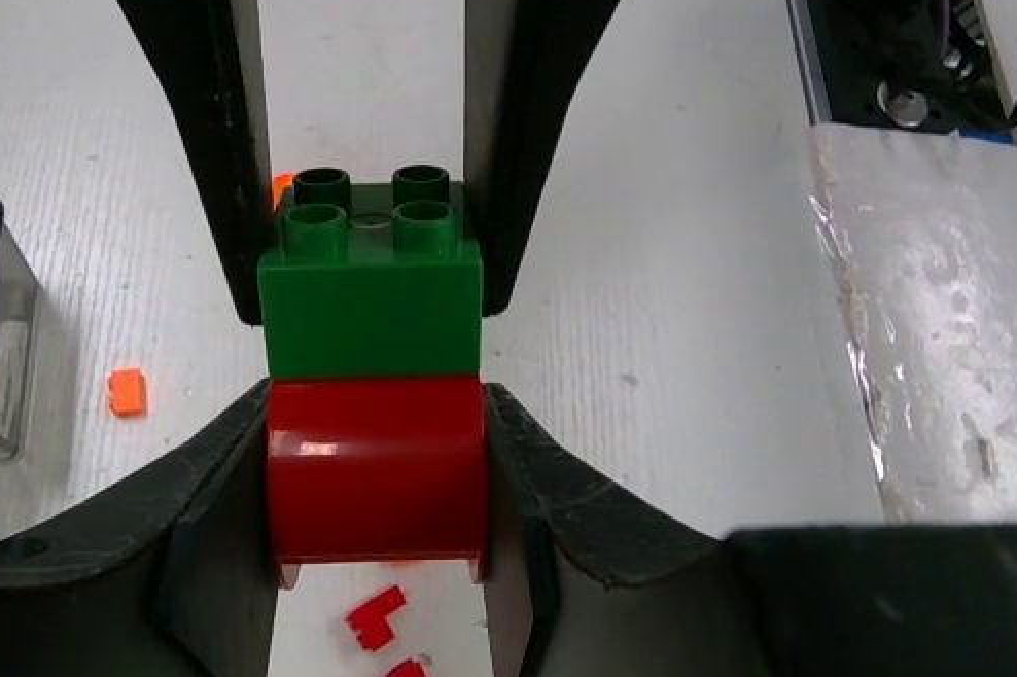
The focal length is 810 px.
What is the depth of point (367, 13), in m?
0.39
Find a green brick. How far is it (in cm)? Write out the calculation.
Location: (371, 284)
Endpoints: (260, 275), (480, 270)
Size in pixels = sqrt((480 - 260)**2 + (275 - 270)**2) = 220 px
Real size ~ 3.1 cm
Depth = focal length * real size / size in pixels = 810 * 3.1 / 220 = 11.4 cm
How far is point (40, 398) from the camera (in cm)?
30.2
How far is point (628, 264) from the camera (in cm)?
36.9
